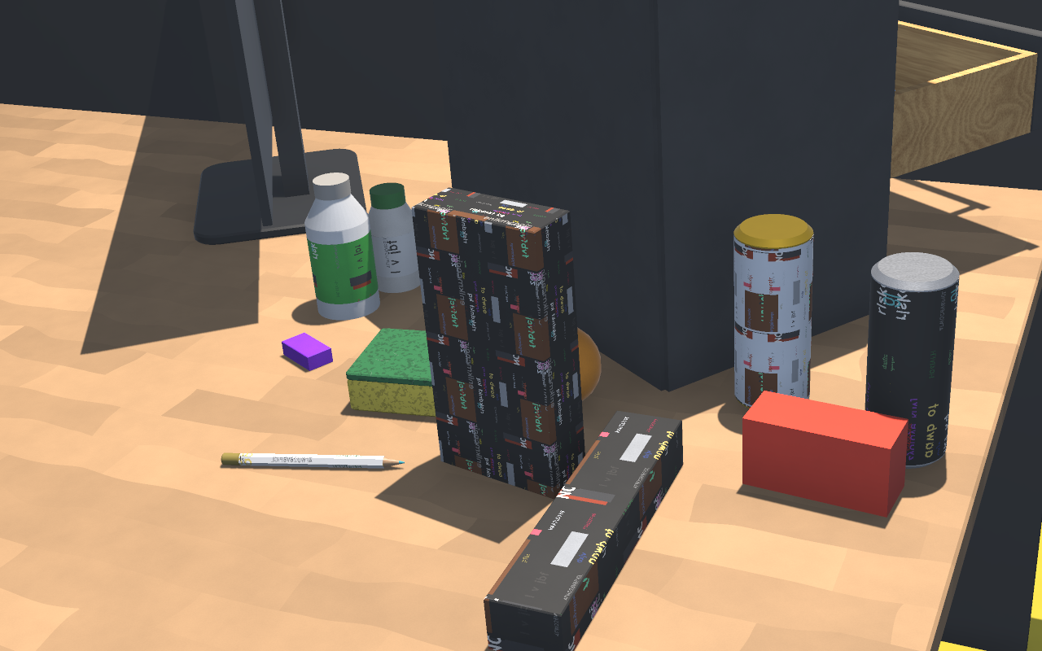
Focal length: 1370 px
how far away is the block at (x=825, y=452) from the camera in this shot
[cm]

84.7

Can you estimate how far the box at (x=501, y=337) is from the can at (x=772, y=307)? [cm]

19.4

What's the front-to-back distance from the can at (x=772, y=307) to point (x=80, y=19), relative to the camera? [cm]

85.7

